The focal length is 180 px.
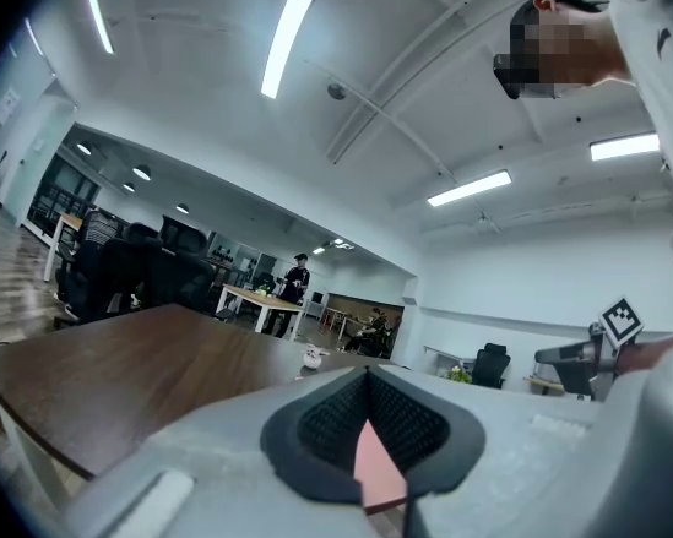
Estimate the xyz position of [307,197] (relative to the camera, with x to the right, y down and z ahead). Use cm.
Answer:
(-49.5, -116.2, 291.3)

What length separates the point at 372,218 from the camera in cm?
339.3

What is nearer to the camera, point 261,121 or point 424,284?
point 261,121

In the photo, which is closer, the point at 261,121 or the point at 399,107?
the point at 399,107

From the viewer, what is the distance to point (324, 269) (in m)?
5.605

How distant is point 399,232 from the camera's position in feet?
11.931

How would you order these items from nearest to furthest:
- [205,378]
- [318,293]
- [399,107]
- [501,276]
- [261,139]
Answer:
1. [205,378]
2. [399,107]
3. [501,276]
4. [261,139]
5. [318,293]

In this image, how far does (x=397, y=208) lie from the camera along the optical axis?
11.282ft

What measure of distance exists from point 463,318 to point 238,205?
6061 mm

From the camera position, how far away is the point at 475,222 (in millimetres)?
2647

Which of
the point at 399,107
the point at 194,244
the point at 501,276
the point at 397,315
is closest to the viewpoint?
the point at 194,244

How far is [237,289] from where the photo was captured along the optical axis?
2393 mm

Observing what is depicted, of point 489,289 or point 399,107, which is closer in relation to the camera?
point 399,107

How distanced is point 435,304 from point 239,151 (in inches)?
173.99

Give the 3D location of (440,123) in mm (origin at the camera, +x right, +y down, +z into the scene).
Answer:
(1245, -1847, 1714)

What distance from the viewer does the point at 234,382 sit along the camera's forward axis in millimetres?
358

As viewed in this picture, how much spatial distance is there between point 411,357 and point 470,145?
155.48 inches

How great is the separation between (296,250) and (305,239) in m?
0.432

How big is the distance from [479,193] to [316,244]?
430.9 cm

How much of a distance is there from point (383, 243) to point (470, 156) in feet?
6.895

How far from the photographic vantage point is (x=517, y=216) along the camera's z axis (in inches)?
79.37

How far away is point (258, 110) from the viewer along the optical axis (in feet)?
8.150

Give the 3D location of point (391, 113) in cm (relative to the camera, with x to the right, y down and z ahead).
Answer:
(62.7, -193.7, 180.5)
